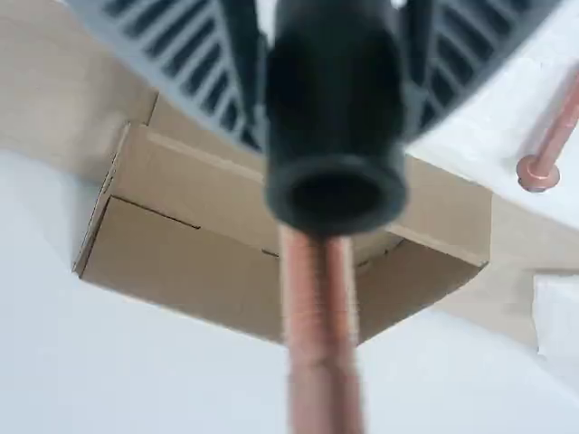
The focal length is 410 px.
Guess how far the smooth black cylindrical sleeve at pixel (336, 117) is from the lens. No need to be exact.
Answer: Approx. 9 cm
Estimate depth: the point at (300, 203). No need to be exact.
Answer: Approx. 10 cm
Let me check the distance from the point at (403, 67) to the smooth black cylindrical sleeve at pixel (336, 117). No need to be exact.
Answer: Approx. 2 cm
What's the depth to the point at (340, 136)? No need to be exact.
Answer: Approx. 9 cm
How far off is the point at (184, 83) from whoever took this picture? No need to be exact.
Answer: Approx. 10 cm
How much distance separates the camera from the point at (334, 124)? No need to be exact.
Answer: Approx. 9 cm
The point at (403, 67) is how far from the camera? No need to be exact.
Answer: Approx. 10 cm
Find the distance between the point at (340, 136) and the point at (184, 83). No need to be exact.
Answer: Approx. 4 cm
